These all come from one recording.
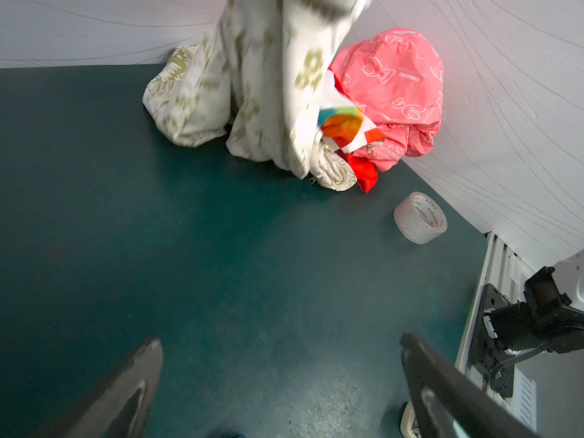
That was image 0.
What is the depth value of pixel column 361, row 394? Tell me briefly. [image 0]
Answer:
I'd estimate 0.306m.
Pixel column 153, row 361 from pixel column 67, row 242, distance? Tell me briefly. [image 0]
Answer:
Straight line: 0.246m.
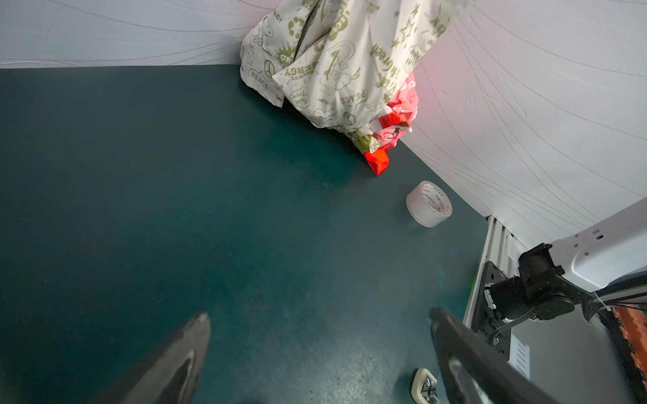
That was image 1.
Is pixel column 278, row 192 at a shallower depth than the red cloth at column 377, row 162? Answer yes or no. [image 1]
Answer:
yes
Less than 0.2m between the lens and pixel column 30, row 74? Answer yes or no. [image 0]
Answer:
no
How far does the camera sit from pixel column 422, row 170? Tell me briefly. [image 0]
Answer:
0.687m.
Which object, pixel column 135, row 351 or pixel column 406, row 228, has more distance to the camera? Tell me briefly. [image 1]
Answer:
Pixel column 406, row 228, by depth.
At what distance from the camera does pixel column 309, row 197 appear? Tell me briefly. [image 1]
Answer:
Roughly 0.415m from the viewpoint.
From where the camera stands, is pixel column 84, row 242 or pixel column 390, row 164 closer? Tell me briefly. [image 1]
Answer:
That's pixel column 84, row 242.
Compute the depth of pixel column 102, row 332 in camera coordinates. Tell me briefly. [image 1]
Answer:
Estimated at 0.212m.
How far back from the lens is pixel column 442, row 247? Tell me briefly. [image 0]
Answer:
It's 0.551m away.
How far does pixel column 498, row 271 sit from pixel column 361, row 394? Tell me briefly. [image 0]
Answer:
Just about 0.501m.
